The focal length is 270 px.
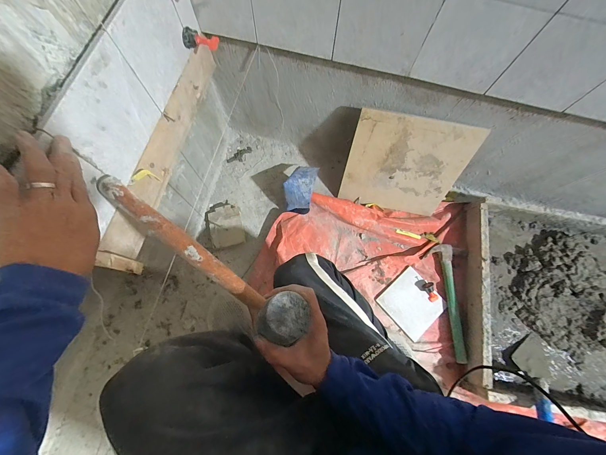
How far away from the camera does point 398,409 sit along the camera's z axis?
0.342 meters

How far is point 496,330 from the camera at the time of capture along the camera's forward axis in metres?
0.715

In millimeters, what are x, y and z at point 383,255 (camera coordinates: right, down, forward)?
(231, 80, 766)

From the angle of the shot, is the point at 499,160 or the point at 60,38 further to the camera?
the point at 499,160

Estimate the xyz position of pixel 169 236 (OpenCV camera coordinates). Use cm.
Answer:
(-17.6, 1.2, 35.3)

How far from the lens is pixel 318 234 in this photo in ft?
2.619

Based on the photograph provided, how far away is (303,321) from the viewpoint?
1.058 feet

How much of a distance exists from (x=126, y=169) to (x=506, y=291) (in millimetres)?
937

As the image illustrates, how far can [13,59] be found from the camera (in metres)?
0.264

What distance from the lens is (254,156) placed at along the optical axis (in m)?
0.866

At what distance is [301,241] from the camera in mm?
792

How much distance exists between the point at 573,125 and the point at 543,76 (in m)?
0.161

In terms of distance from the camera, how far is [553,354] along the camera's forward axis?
27.41 inches

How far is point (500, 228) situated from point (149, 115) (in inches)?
36.83

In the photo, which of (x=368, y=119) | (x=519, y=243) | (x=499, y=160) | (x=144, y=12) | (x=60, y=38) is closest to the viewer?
(x=60, y=38)

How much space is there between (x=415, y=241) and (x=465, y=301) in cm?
20.5

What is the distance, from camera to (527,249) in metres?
0.765

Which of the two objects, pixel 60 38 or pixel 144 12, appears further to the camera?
pixel 144 12

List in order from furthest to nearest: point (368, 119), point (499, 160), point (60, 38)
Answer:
point (499, 160) > point (368, 119) > point (60, 38)

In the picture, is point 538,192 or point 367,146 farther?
point 538,192

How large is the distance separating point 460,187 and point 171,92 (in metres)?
0.831

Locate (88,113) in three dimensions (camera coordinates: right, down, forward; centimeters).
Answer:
(-26.7, -14.3, 33.4)

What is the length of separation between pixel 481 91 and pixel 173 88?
574 millimetres
